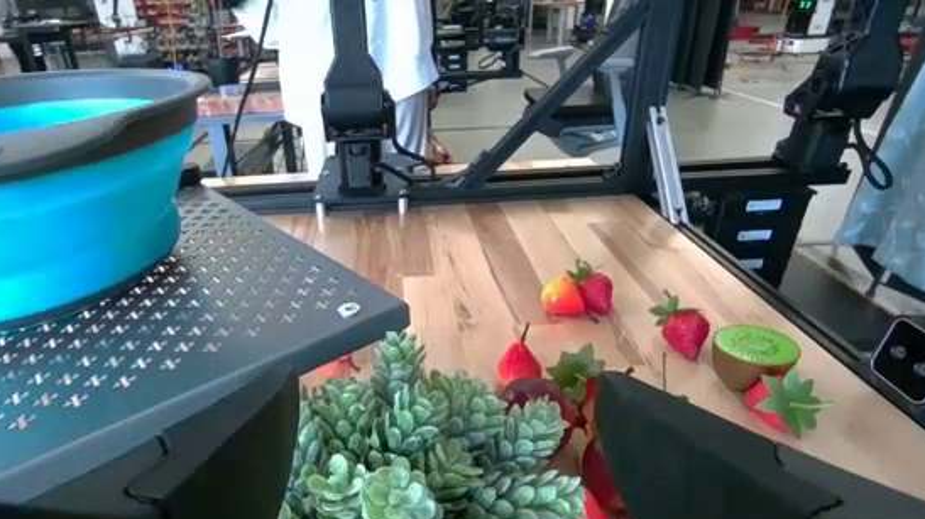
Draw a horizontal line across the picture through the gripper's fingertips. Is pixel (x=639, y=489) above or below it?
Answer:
below
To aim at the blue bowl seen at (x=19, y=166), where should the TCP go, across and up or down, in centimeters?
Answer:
left: 12.2 cm, then up: 4.1 cm
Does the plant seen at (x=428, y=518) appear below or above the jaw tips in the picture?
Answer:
below
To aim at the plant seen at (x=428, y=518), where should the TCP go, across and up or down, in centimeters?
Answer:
left: 0.3 cm, then down: 4.0 cm
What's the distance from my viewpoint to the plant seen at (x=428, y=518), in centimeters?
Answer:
13.6 cm
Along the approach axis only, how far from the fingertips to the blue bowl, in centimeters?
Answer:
6.6 cm
